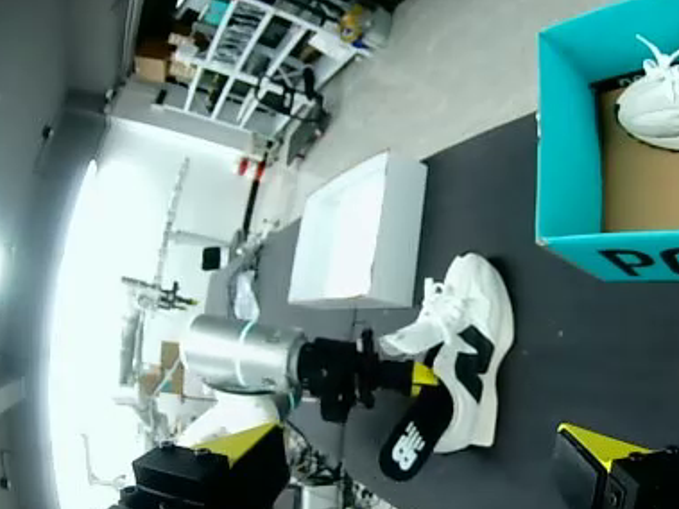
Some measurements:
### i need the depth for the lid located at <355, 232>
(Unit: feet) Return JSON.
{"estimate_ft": 3.1}

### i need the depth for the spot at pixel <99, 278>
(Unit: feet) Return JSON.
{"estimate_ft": 13.4}

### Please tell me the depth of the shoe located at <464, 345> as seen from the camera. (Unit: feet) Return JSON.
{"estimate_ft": 1.5}

